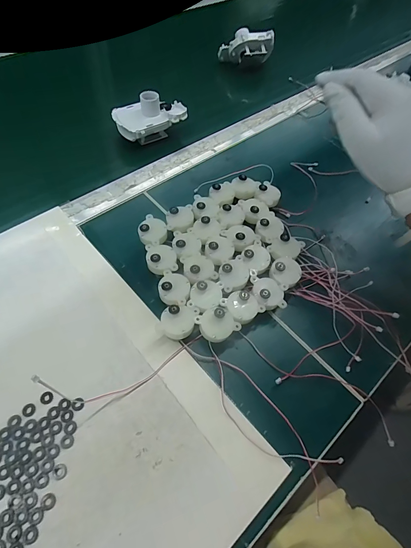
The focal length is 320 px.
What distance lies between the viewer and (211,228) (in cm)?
36.6

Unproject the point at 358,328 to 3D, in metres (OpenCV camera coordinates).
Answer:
(0.156, 0.055, 0.324)

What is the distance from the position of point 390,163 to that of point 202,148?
0.279m

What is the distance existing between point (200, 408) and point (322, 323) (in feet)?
0.512

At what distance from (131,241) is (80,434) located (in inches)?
8.14

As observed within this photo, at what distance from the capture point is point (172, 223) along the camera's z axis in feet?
1.200

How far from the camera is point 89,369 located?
298mm

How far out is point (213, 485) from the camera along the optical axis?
0.835ft

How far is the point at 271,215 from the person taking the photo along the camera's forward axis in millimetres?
380

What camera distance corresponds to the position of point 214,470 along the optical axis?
260mm

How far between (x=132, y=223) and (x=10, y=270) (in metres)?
0.145

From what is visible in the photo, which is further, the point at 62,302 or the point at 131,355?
the point at 62,302

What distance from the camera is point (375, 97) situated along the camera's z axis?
27.2 centimetres

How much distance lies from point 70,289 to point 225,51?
0.538 metres

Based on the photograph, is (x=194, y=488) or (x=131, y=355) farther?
(x=131, y=355)

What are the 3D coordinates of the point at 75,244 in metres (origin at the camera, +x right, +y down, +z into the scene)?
(-0.151, -0.035, 0.369)

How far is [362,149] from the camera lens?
0.280 m

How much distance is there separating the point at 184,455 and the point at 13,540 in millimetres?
132

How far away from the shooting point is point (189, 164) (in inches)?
18.05

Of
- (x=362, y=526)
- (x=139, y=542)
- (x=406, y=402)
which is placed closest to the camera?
(x=139, y=542)

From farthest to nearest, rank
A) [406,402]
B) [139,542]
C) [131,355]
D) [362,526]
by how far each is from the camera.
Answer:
1. [406,402]
2. [362,526]
3. [131,355]
4. [139,542]

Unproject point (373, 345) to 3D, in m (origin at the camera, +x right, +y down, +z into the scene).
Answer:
(0.170, 0.072, 0.323)

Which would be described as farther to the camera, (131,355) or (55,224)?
(55,224)
